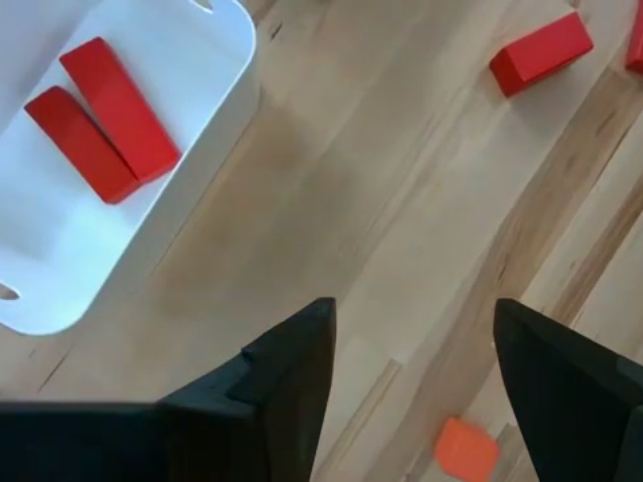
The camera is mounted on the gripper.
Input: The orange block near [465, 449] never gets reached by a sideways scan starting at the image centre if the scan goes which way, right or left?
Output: left
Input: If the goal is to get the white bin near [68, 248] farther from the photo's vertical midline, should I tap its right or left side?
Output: right
